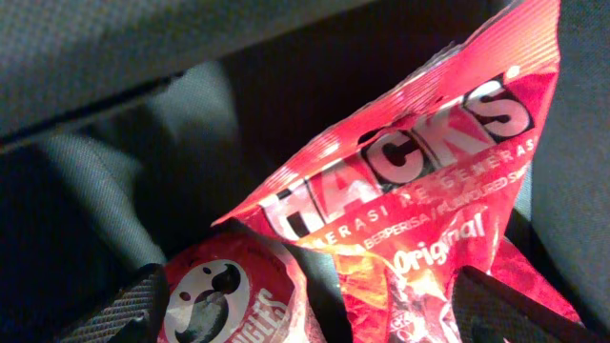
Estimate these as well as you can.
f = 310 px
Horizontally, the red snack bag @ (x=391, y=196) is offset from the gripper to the right.
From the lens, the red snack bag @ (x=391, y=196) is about 93 millimetres away.
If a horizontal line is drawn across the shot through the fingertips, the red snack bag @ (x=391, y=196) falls above it.
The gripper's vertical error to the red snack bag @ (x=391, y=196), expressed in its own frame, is 24 millimetres up.
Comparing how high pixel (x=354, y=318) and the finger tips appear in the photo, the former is lower.
